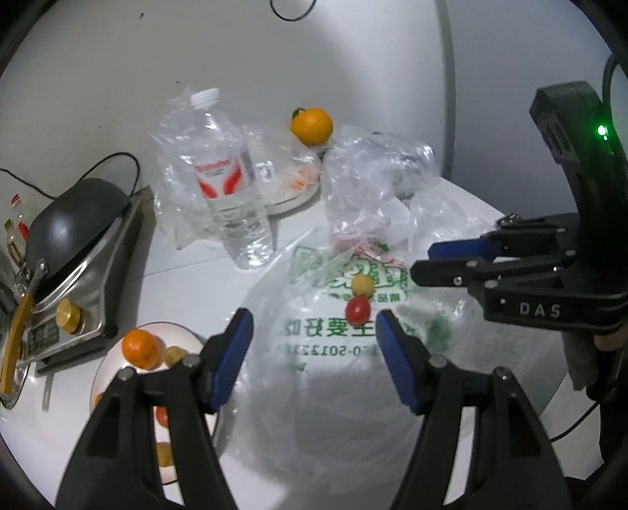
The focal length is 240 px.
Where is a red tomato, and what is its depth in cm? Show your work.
Pixel: (358, 307)
Opposite edges: (357, 296), (357, 326)
Apparent size = 326 - 296 = 30 px
Actual size ≈ 2.8 cm
Depth = focal length · actual size / apparent size = 240 · 2.8 / 30 = 22.4 cm
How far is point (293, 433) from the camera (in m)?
0.152
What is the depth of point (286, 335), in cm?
22.8
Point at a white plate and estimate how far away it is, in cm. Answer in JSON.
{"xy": [171, 333], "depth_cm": 21.2}
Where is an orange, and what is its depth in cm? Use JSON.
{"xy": [313, 126], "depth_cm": 47.1}
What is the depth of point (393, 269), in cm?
26.8
